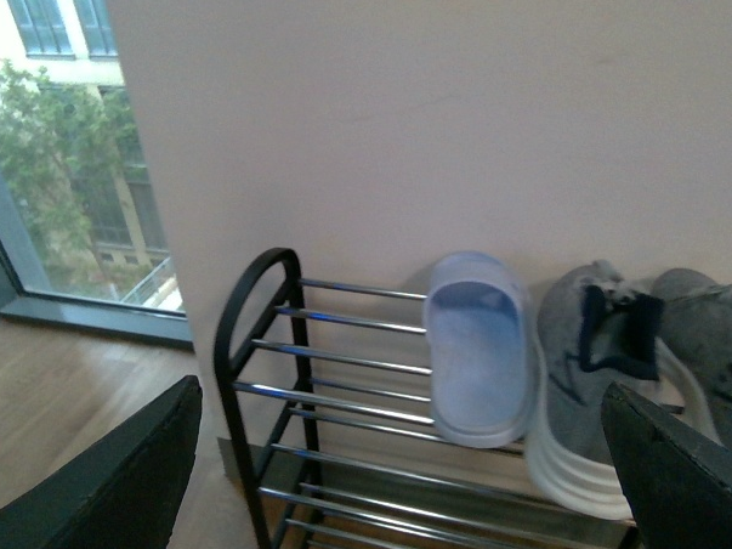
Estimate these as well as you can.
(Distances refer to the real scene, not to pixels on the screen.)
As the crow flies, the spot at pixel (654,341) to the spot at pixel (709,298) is 52 mm.
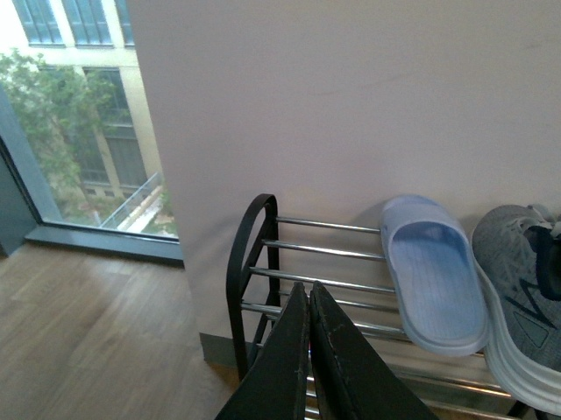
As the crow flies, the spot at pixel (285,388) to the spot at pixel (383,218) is 433 mm.
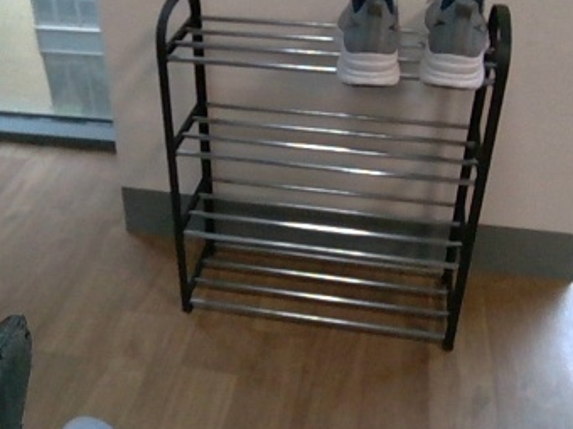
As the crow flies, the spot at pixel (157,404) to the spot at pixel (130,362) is 97 mm.
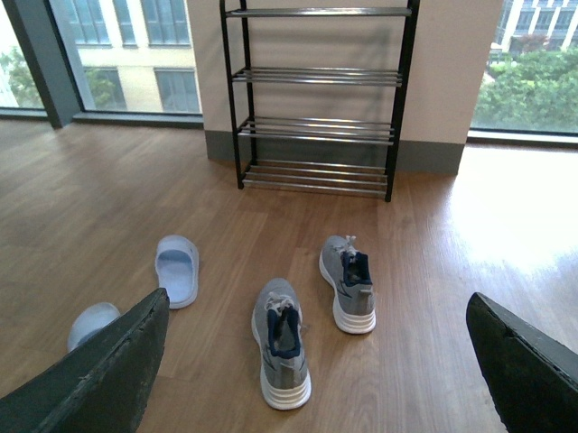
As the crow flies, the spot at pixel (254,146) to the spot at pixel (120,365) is 1413 mm.
